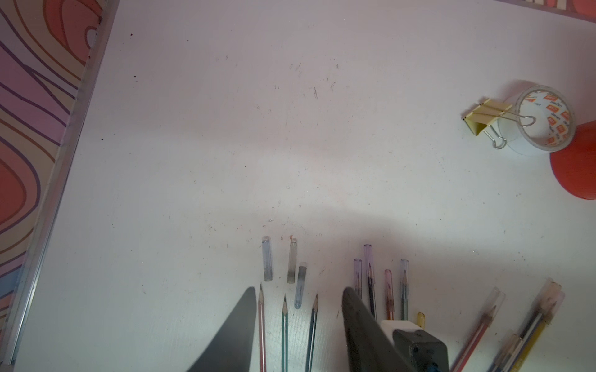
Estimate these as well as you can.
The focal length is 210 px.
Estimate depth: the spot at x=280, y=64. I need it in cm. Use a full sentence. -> Judging by eye, the spot at x=280, y=64 is 31.2 cm from the camera.
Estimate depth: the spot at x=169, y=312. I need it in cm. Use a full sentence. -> Judging by eye, the spot at x=169, y=312 is 26.2 cm from the camera.
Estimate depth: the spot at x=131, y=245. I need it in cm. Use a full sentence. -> Judging by eye, the spot at x=131, y=245 is 27.0 cm from the camera.
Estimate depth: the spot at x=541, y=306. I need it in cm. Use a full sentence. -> Judging by eye, the spot at x=541, y=306 is 28.1 cm from the camera.
